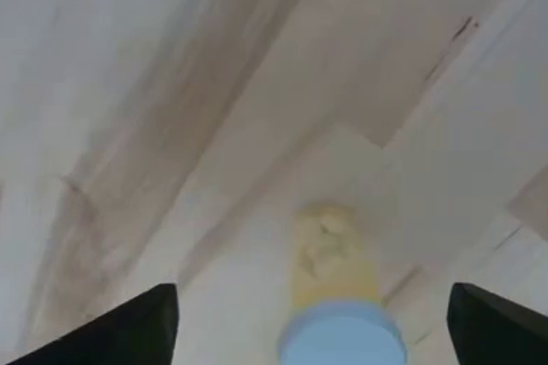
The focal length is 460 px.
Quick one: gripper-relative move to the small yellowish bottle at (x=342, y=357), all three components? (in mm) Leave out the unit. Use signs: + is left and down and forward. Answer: [-4, 3, -17]
